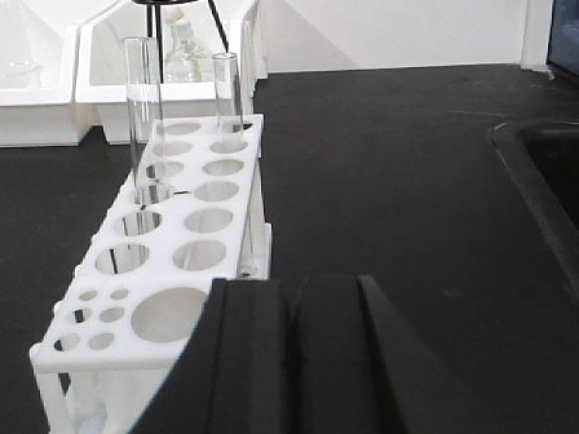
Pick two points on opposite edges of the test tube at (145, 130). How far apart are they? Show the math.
Physical size ≈ 8.2 cm
Endpoints: (138, 38), (152, 203)
Apparent size = √((152 - 138)² + (203 - 38)²) = 166 px
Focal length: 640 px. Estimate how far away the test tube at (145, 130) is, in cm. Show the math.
Depth = focal length × physical size / apparent size = 640 × 8.2 / 166 = 31.6 cm
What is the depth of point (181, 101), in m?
0.593
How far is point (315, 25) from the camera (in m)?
0.793
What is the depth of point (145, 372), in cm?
25.6
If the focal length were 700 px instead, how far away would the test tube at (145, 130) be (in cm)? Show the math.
Depth = focal length × physical size / apparent size = 700 × 8.2 / 166 = 34.6 cm
